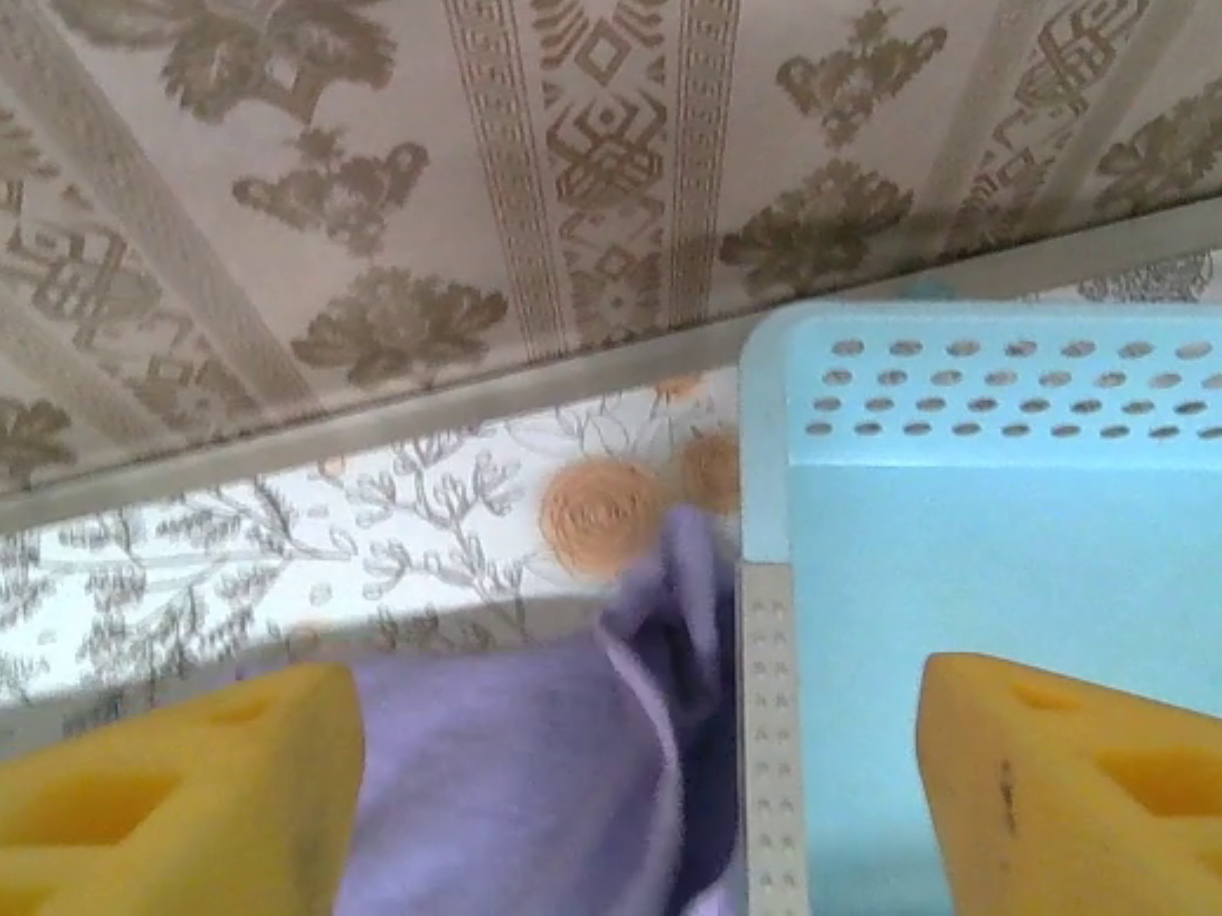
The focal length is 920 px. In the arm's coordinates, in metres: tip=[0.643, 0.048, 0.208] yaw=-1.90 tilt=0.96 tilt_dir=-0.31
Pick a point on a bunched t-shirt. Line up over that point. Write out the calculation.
Bunched t-shirt: pixel (505, 775)
Spot straight below the gripper: (654, 809)
Offset right in the image ~ -0.041 m
Offset up in the image ~ 0.010 m
Image right, in the arm's axes = (cos(yaw), sin(yaw)) = (cos(-1.90), sin(-1.90)) = (-0.323, -0.946)
Image up, in the arm's axes = (-sin(yaw), cos(yaw)) = (0.946, -0.323)
Move = offset right * image right + offset up * image up = -0.041 * (-0.323, -0.946) + 0.010 * (0.946, -0.323) = (0.023, 0.036) m
Goal = tip + move = (0.643, 0.048) + (0.023, 0.036) = (0.666, 0.084) m
Distance to move = sqrt(0.023**2 + 0.036**2) = 0.043 m
Lined up already (within 0.02 m)? 0.043 >= 0.02, so no
